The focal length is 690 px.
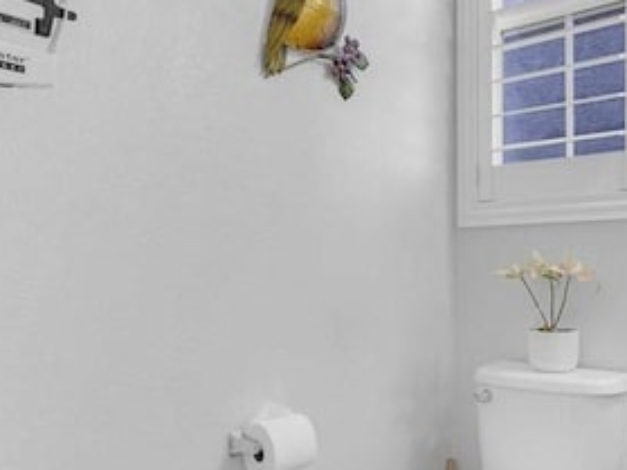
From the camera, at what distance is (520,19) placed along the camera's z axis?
78.0 inches

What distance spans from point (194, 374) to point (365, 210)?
2.09ft

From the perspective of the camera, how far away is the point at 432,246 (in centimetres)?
203

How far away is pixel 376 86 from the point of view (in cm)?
189

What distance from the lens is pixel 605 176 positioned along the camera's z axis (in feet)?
5.73

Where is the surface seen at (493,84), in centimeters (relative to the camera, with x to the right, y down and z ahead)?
(54, -45, 203)

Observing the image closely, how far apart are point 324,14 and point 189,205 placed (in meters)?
0.57

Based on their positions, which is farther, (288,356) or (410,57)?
(410,57)

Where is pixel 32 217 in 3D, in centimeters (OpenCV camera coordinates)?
(-45, -2, 127)

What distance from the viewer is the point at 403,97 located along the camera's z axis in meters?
1.97

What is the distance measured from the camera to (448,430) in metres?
2.06

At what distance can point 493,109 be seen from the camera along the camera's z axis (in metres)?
2.03

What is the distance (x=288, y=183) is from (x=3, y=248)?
24.8 inches

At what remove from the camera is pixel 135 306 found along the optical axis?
1396 mm

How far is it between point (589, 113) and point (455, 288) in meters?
0.66

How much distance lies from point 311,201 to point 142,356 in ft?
1.80

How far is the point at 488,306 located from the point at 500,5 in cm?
91

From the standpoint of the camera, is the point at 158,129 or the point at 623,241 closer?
the point at 158,129

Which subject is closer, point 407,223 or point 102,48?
point 102,48

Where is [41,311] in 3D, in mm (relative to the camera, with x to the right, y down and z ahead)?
(-448, 135, 1277)

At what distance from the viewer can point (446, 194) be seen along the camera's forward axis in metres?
2.08

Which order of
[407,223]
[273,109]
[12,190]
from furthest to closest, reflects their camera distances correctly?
[407,223] → [273,109] → [12,190]

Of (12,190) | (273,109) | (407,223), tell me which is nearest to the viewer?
(12,190)
